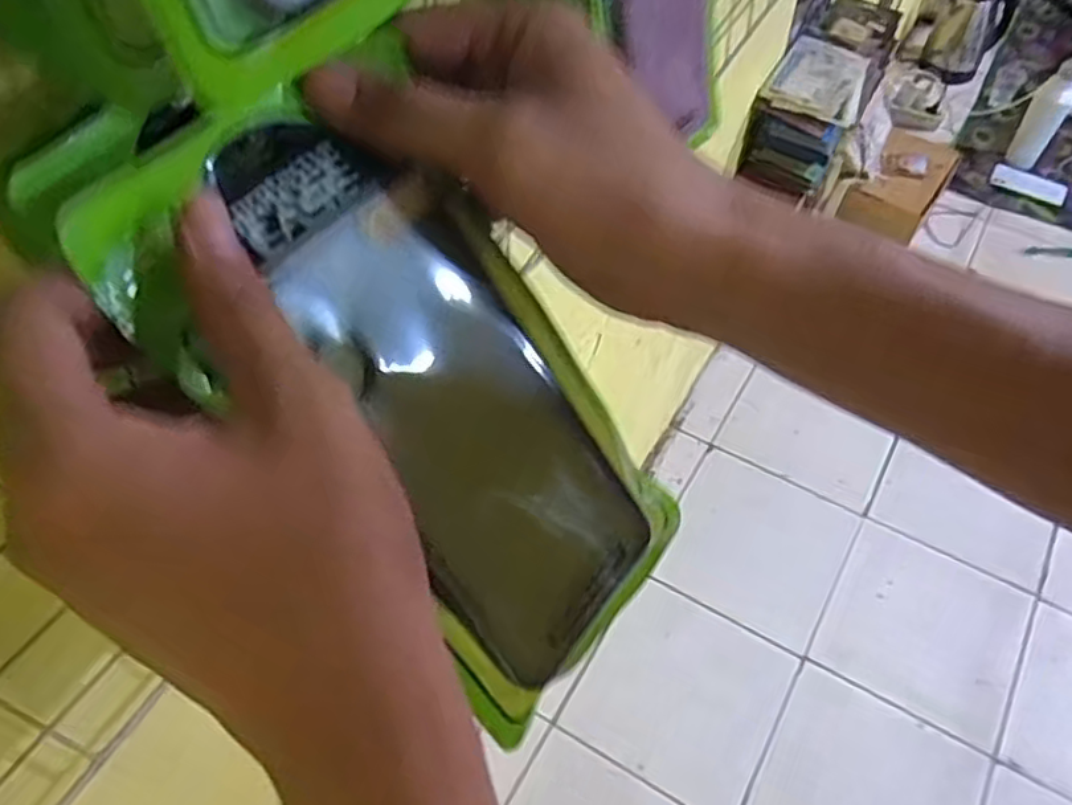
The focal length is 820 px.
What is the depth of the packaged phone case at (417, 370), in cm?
25.1
